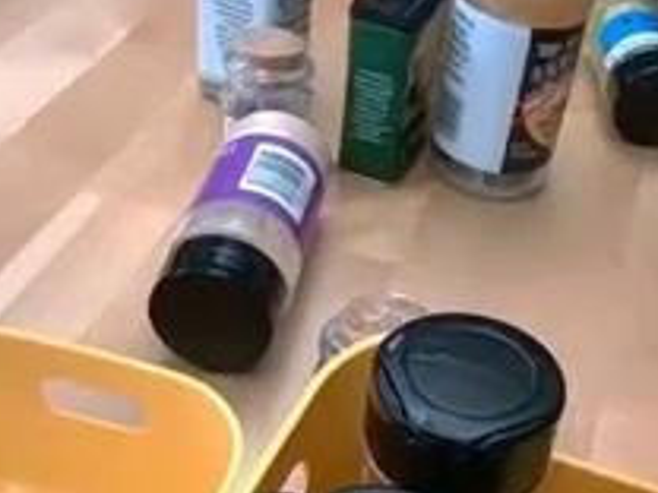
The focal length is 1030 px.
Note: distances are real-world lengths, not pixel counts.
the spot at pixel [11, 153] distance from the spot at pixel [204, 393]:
239mm.
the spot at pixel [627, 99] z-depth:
519mm.
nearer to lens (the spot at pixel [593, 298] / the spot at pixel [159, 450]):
The spot at pixel [159, 450].
